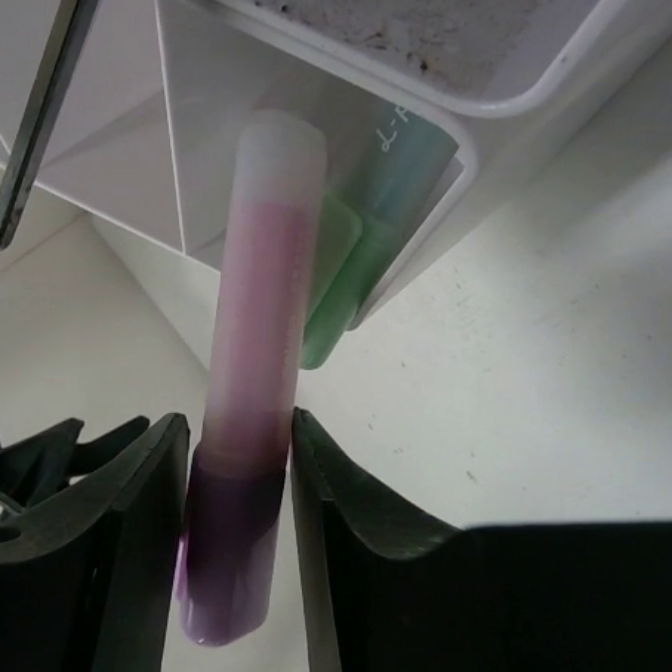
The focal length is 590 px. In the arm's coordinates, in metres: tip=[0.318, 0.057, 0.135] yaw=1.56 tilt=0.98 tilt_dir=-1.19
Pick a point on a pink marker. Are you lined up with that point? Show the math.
Pink marker: pixel (237, 472)
Spot straight below the gripper: (327, 359)
Error right in the image ~ 0.013 m (measured in the arm's xy plane; from this camera angle, the point appears left of the landing spot)
Error up in the image ~ 0.018 m (measured in the arm's xy plane; from this camera angle, the point appears below the landing spot)
Image right, in the arm's axes = (cos(yaw), sin(yaw)) = (cos(1.56), sin(1.56)) = (0.011, 1.000)
Image up, in the arm's axes = (-sin(yaw), cos(yaw)) = (-1.000, 0.011)
Move = error right * image right + error up * image up = 0.013 * (0.011, 1.000) + 0.018 * (-1.000, 0.011) = (-0.018, 0.013) m
Goal = tip + move = (0.318, 0.057) + (-0.018, 0.013) = (0.300, 0.070) m
Distance to move = sqrt((-0.018)**2 + 0.013**2) = 0.022 m
Lined up (within 0.02 m)? 0.022 >= 0.02, so no
